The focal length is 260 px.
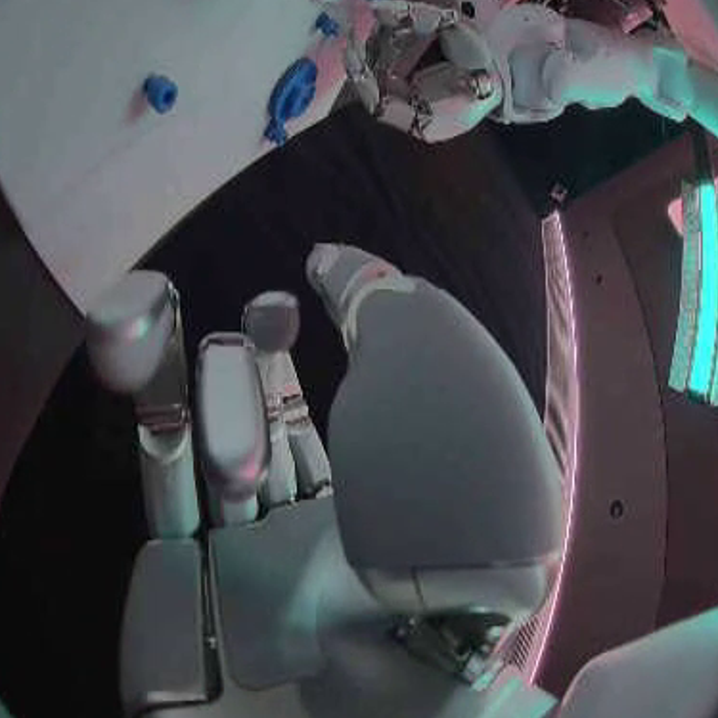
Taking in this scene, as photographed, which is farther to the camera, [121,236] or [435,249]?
[435,249]

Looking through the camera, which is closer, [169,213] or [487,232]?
[169,213]

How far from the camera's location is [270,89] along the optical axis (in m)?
0.172

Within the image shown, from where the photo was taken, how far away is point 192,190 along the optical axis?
0.179 metres

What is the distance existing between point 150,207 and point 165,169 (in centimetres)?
2.9

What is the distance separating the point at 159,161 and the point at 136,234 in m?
0.055

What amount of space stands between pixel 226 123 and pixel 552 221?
3.413 meters

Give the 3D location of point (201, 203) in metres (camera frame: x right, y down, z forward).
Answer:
(-0.154, -0.122, 0.207)

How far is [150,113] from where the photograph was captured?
0.278 feet

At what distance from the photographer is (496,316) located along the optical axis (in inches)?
52.65

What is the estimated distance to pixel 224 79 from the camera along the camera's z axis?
0.118 m

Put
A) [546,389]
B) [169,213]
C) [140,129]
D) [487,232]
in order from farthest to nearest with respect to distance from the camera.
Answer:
[546,389] > [487,232] > [169,213] > [140,129]

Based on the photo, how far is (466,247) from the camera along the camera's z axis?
119.6 centimetres

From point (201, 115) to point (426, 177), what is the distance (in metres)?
1.150

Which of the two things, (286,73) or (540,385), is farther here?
(540,385)

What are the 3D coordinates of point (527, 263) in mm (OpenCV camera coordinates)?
(1412, -620, 1849)

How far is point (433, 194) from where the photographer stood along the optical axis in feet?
3.521

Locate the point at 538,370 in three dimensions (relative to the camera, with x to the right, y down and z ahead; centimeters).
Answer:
(141.1, 8.3, 176.2)

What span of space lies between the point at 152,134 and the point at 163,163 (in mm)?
30

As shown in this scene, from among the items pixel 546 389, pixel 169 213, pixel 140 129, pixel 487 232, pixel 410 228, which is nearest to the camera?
pixel 140 129

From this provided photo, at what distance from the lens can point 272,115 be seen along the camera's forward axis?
0.654 ft

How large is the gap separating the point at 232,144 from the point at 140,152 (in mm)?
110

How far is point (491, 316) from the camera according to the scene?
1.291 m
